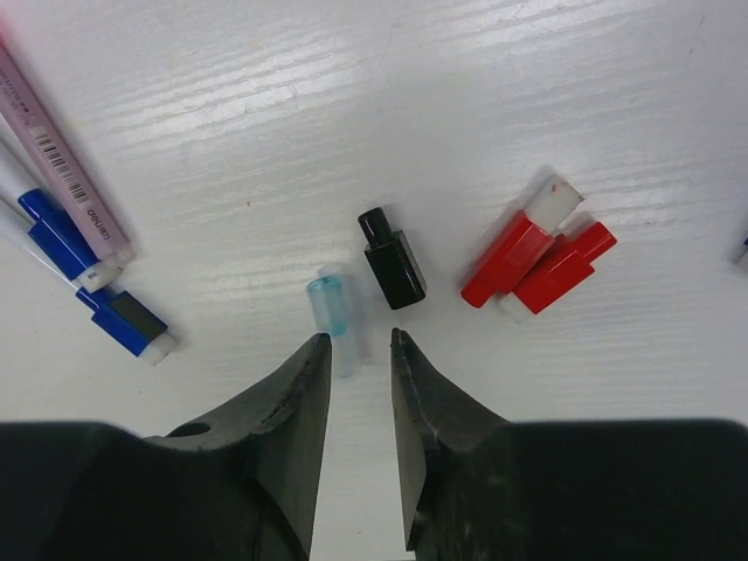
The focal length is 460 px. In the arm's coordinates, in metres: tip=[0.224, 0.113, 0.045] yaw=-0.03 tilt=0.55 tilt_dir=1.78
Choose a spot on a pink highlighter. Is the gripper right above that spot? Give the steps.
Pink highlighter: pixel (40, 137)
Where the gripper would land: (370, 316)
Offset right in the picture ~ -0.108 m
Offset up in the picture ~ 0.065 m
Picture right, in the arm's axes = (cos(yaw), sin(yaw)) = (cos(-0.03), sin(-0.03)) = (1.000, -0.030)
Picture up, in the arm's axes = (-sin(yaw), cos(yaw)) = (0.030, 1.000)
Move = offset right * picture right + offset up * picture up = -0.108 * (1.000, -0.030) + 0.065 * (0.030, 1.000) = (-0.106, 0.068) m
Goal = tip + move = (0.224, 0.113) + (-0.106, 0.068) = (0.118, 0.181) m
Length of the move = sqrt((-0.106)**2 + 0.068**2) = 0.126 m
Lined up (within 0.02 m)? 0.126 >= 0.02, so no
